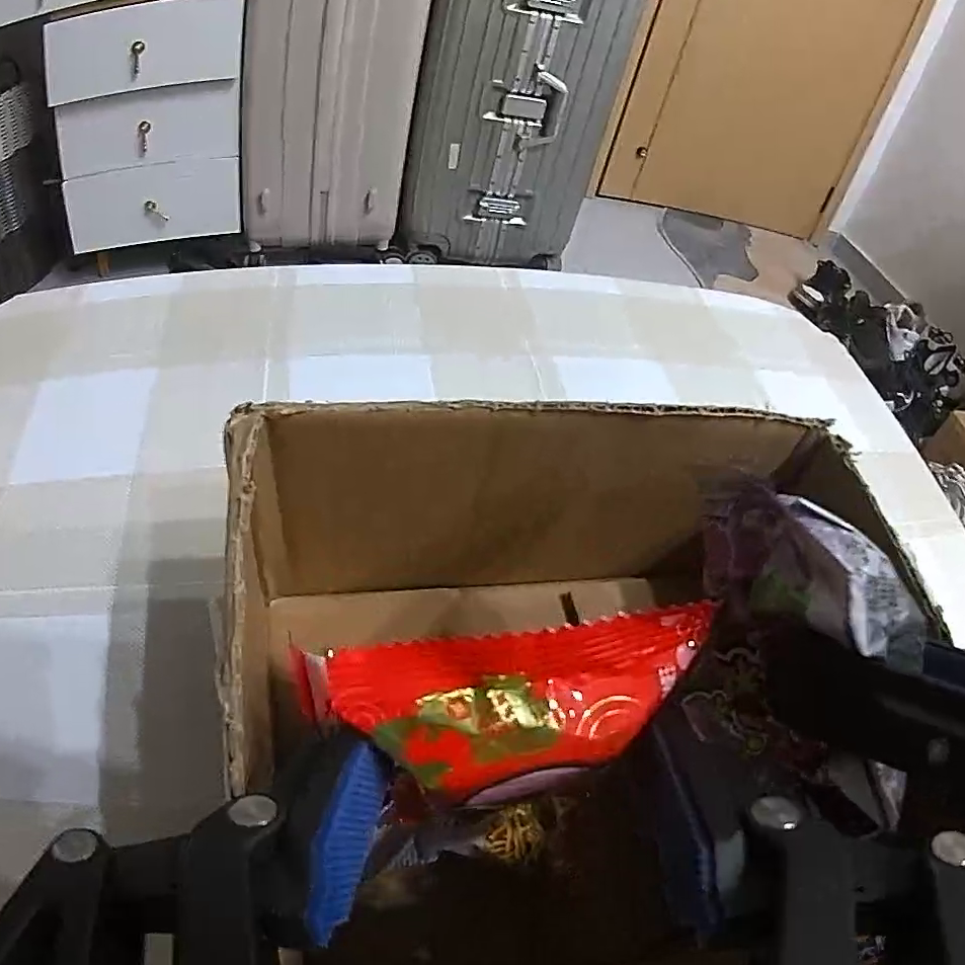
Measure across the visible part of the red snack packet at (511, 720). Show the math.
True span ≈ 2.4 cm
Opposite edges: (501, 633), (518, 778)
Apparent span = √((518 − 501)² + (778 − 633)²) = 146 px
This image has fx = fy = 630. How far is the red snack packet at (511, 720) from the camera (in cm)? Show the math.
Distance from the camera = focal length × true span ÷ apparent span = 630 × 2.4 ÷ 146 = 10.4 cm
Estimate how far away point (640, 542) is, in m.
0.262
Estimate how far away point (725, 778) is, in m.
0.082
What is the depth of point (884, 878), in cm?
6.2
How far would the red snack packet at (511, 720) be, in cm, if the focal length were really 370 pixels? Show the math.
Distance from the camera = focal length × true span ÷ apparent span = 370 × 2.4 ÷ 146 = 6.1 cm
